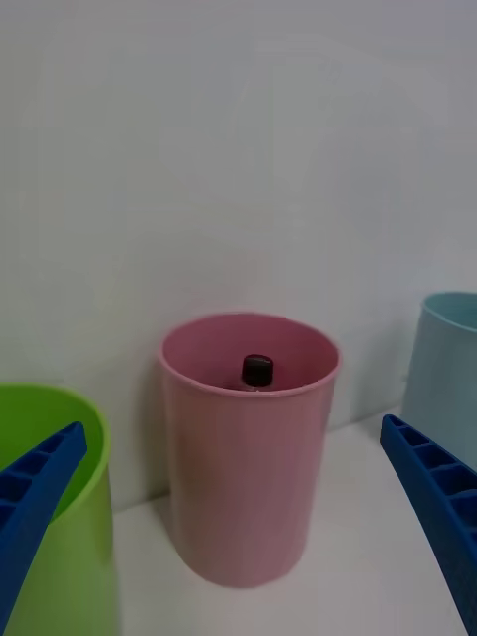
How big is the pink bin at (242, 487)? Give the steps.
Physical size ≈ 26.6 cm
Opposite edges: (208, 579), (258, 315)
Size in pixels = √((258 - 208)² + (579 - 315)²) = 269 px
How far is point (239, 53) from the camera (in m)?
0.36
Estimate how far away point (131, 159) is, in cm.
34.1
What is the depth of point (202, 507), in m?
0.35
